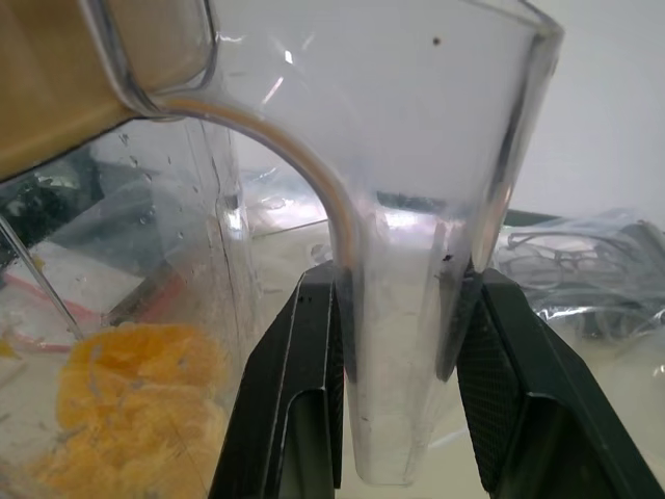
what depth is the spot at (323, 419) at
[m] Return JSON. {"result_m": 0.065}
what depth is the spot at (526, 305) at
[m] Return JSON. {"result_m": 0.073}
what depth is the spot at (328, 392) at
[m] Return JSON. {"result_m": 0.062}
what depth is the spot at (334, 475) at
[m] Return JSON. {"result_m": 0.075}
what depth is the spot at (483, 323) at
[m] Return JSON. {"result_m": 0.069}
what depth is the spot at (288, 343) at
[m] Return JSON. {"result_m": 0.064}
